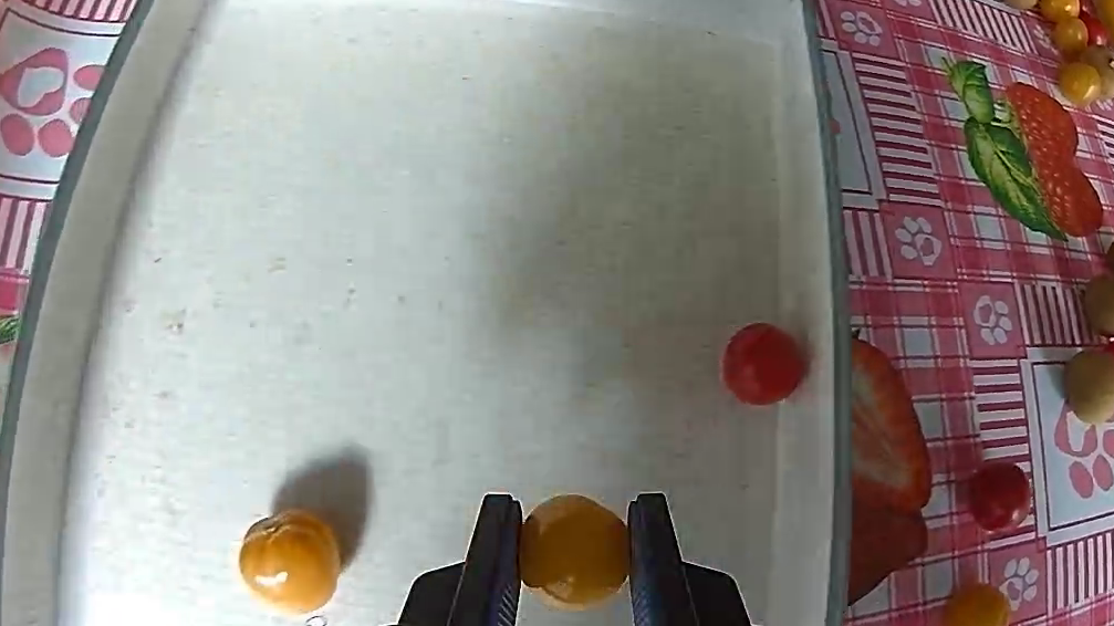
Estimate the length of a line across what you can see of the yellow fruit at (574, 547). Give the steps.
Actual size ≈ 2.0 cm
Opposite edges: (574, 494), (574, 607)
Apparent size = 607 - 494 = 113 px
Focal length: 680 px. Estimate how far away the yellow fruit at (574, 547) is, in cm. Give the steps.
Distance from the camera = focal length × actual size / apparent size = 680 × 2.0 / 113 = 12.0 cm
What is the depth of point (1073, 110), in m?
0.249
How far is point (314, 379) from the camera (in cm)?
17.0
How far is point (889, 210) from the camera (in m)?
0.214
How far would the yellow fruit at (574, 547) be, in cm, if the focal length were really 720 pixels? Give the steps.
Distance from the camera = focal length × actual size / apparent size = 720 × 2.0 / 113 = 12.7 cm
